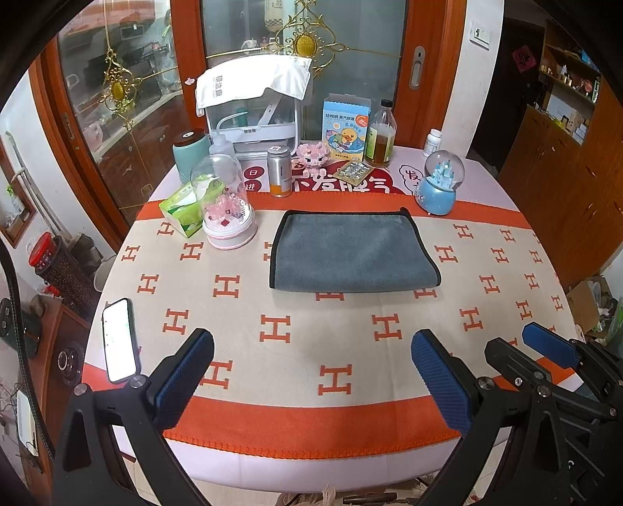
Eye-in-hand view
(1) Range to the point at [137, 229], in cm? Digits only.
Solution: 48.2
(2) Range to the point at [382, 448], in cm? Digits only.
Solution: 24.8
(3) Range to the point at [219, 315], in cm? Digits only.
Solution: 36.7
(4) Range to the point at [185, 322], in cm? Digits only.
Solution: 35.5
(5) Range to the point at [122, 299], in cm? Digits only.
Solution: 36.1
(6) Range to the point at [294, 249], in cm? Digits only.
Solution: 43.1
